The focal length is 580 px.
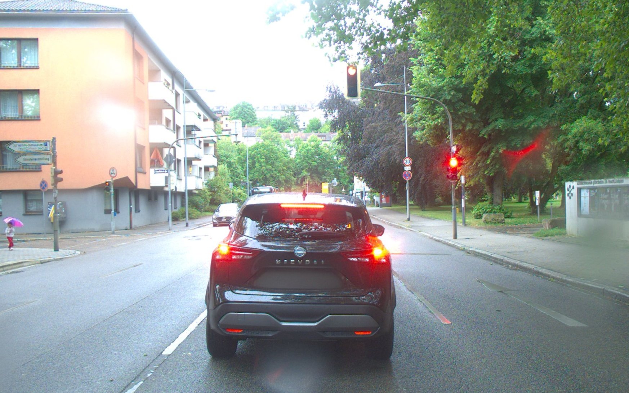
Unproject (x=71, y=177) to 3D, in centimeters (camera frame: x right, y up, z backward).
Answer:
(-1384, 101, -3351)

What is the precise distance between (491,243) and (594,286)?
942 cm

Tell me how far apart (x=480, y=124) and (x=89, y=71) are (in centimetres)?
2247

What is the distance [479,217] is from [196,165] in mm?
29624

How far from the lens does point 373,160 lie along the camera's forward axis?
5467 centimetres

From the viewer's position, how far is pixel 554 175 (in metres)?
36.3

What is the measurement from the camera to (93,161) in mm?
33559

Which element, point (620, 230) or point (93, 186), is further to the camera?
point (93, 186)

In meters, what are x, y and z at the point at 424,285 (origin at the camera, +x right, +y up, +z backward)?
(2.04, -1.58, -10.76)

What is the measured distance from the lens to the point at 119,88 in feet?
110

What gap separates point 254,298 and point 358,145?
5352 cm

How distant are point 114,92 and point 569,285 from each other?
28.9 m

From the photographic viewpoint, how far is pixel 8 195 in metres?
33.6

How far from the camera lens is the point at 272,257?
505 cm

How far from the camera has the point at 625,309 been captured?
850cm

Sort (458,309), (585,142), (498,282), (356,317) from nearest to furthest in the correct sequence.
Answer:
(356,317) < (458,309) < (498,282) < (585,142)

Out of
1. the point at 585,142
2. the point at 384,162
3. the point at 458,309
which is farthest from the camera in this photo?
the point at 384,162

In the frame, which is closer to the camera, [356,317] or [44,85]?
[356,317]

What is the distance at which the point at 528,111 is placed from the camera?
1268 inches

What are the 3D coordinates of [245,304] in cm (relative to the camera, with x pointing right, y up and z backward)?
(-60, -89, -505)

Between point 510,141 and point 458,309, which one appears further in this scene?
point 510,141

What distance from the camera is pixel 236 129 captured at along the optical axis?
116 feet

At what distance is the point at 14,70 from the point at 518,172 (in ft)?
100
